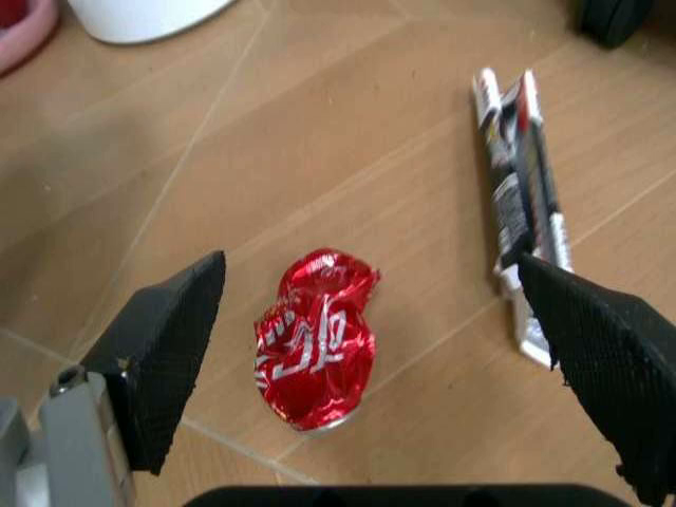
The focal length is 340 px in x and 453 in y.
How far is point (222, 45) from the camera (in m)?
0.479
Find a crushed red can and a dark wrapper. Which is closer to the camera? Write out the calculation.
Crushed red can: at (315, 336), depth ≈ 21.4 cm
Dark wrapper: at (520, 201), depth ≈ 24.7 cm
Comparison: 21.4 < 24.7
Answer: crushed red can
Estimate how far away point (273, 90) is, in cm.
41.5
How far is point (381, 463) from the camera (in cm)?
22.6
